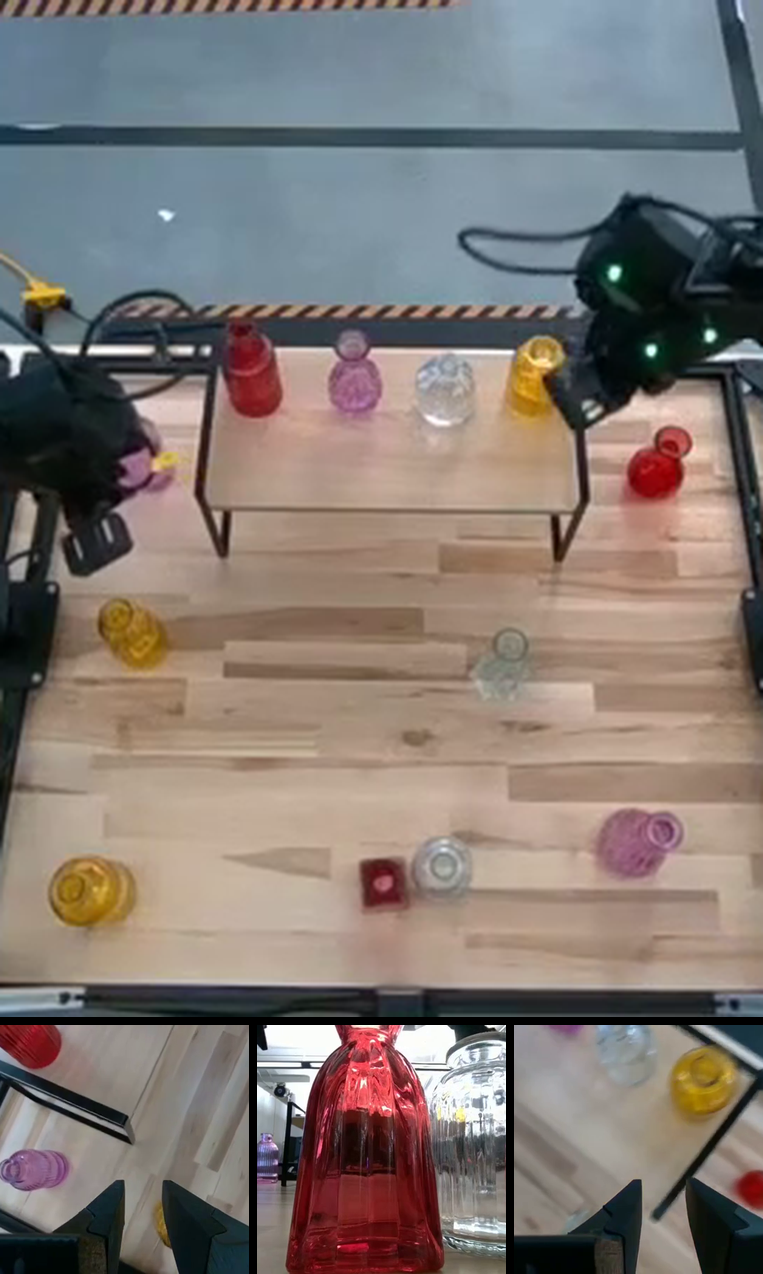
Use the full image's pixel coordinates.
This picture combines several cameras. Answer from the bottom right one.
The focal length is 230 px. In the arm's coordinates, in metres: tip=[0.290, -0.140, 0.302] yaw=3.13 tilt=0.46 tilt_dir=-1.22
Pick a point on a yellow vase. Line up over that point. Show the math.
Yellow vase: at (703, 1079)
Going straight down, the gripper lands at: (675, 1174)
Gap right in the image ≈ 0.027 m
Gap up in the image ≈ 0.088 m
Image right, in the arm's axes = (cos(yaw), sin(yaw)) = (cos(3.13), sin(3.13)) = (-1.000, 0.012)
Image up, in the arm's axes = (-sin(yaw), cos(yaw)) = (-0.012, -1.000)
Move = gap right × image right + gap up × image up = 0.027 × (-1.000, 0.012) + 0.088 × (-0.012, -1.000) = (-0.028, -0.088) m
Target = tip + move = (0.290, -0.140) + (-0.028, -0.088) = (0.262, -0.228) m
Length of the move = √((-0.028)² + (-0.088)²) = 0.092 m
Lined up before the move (within 0.02 m)? 0.092 ≥ 0.02, so no
